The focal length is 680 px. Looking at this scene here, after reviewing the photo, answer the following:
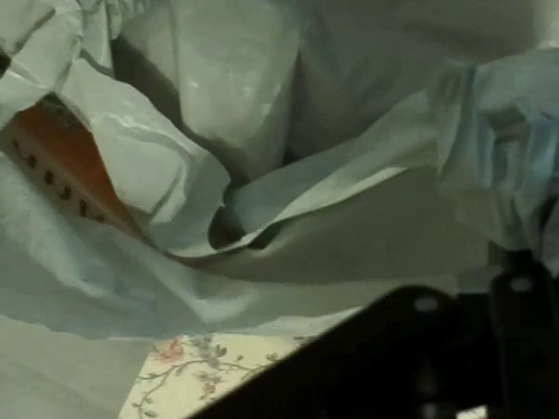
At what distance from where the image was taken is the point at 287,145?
265mm

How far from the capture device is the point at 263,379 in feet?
0.34

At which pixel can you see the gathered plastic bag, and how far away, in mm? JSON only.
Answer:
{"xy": [535, 153], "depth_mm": 129}

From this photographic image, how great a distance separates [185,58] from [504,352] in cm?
18.7

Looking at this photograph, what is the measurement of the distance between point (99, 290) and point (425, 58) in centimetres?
14.4

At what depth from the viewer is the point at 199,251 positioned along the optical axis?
25.0cm

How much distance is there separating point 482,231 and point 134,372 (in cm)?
22.4

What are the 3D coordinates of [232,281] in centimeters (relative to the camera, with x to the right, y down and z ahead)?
(-1.5, 2.4, 23.8)

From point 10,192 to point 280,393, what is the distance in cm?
20.4

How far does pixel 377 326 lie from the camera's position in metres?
0.11

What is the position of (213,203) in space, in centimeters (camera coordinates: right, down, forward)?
(-2.4, -0.2, 26.0)

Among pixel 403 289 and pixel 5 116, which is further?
pixel 5 116

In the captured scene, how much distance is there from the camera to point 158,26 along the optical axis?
25.3 centimetres

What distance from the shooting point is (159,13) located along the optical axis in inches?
9.86

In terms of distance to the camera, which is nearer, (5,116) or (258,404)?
(258,404)

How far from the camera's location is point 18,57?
25.2 centimetres

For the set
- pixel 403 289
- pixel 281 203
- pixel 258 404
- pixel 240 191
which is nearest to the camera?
pixel 258 404

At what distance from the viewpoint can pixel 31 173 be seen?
0.28 metres
